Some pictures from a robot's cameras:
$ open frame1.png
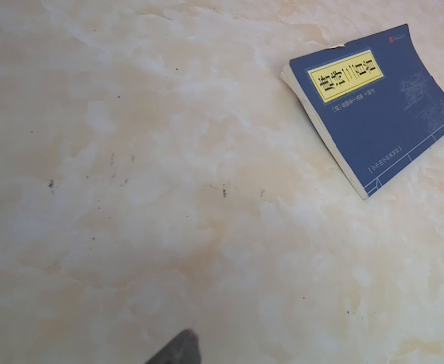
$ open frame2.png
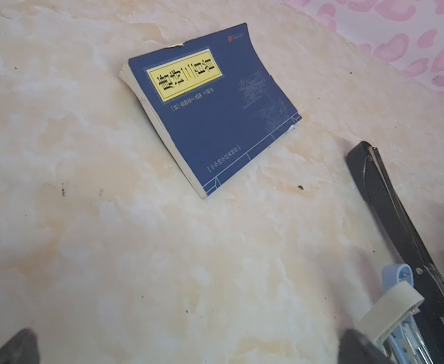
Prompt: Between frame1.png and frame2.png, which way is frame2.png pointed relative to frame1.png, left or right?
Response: right

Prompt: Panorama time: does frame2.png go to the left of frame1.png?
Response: no

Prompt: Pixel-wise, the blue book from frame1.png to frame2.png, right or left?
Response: left

